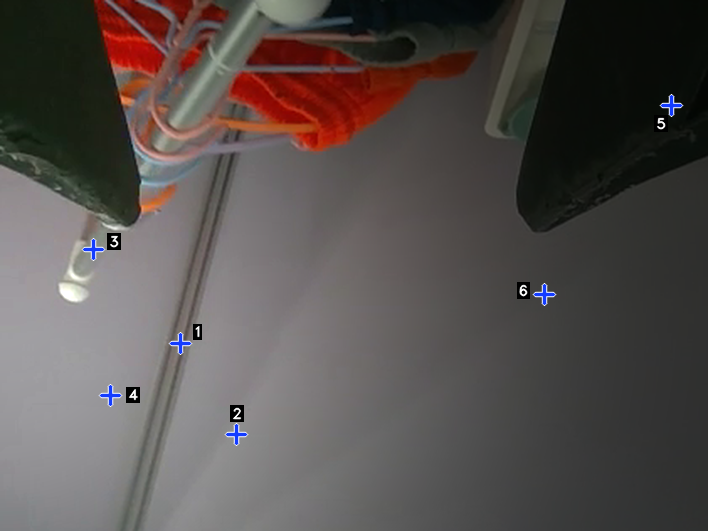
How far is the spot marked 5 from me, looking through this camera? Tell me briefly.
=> Its depth is about 85 millimeters.
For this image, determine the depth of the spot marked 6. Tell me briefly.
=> The spot marked 6 sits about 780 millimeters away.
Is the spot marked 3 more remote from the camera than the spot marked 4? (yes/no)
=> No.
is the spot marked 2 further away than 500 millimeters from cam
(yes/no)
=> Yes.
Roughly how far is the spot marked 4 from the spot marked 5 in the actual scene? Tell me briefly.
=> I'd say 1031 millimeters.
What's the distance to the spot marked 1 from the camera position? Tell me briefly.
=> It's roughly 1097 millimeters from the lens.
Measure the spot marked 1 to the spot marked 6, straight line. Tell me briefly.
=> roughly 615 millimeters
